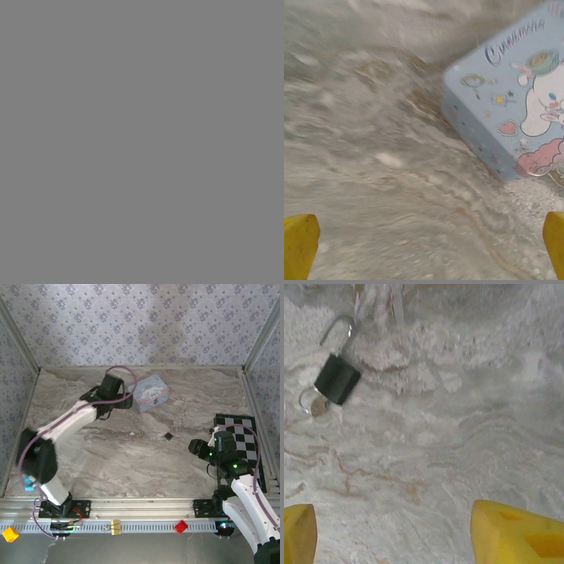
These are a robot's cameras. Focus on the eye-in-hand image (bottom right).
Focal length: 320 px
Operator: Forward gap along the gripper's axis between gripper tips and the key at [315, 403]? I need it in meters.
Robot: 0.156 m.
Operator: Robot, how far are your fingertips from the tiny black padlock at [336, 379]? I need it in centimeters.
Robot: It measures 14.9 cm.
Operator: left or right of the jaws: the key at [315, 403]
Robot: From what I can see, left.
